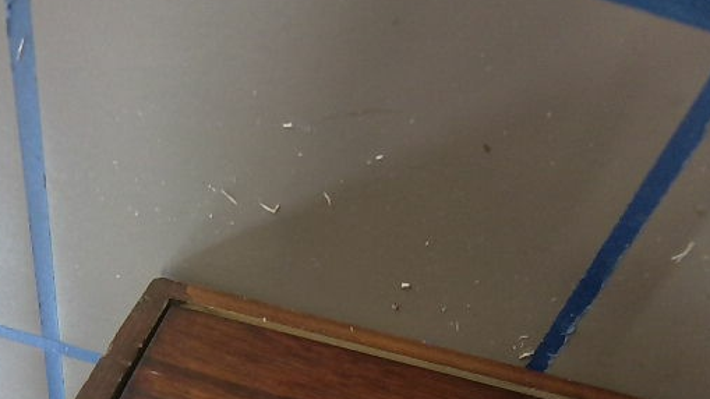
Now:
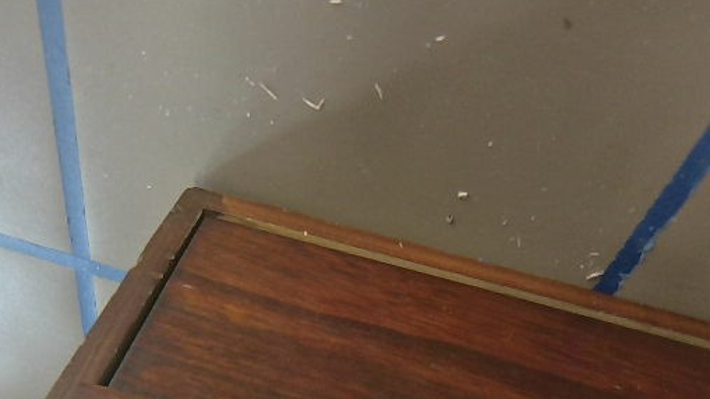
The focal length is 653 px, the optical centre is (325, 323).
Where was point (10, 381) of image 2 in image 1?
out of view
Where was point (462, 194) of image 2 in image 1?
[405, 285]
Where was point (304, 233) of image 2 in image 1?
[263, 320]
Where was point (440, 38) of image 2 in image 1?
[379, 157]
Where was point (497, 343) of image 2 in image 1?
out of view
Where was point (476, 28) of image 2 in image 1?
[410, 149]
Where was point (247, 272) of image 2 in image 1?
[210, 359]
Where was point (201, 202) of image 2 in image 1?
[167, 292]
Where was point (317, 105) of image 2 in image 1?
[273, 209]
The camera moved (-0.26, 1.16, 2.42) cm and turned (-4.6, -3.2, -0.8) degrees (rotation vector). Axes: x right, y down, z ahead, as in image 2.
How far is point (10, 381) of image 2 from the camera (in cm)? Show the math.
Match in image 1: out of view, so can't triangulate
Estimated depth ≈ 44.2 cm
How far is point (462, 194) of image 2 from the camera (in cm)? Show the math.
Match in image 1: (405, 285)
Lens distortion: small
With the camera's turn undone = (405, 285) rotated by (4.6, 3.2, 0.8) degrees = (444, 233)
Parallax in y = 233 - 194 = 39 px
Pixels from centre = 233 - 323 = -90 px
Depth = (focal length · move down - pixels from centre · move ahead) / parallax = (653 · 1.16 - (-90) · 2.42) / 39 = (757.48 - (-217.8)) / 39 = 975.28 / 39 = 25.0 cm
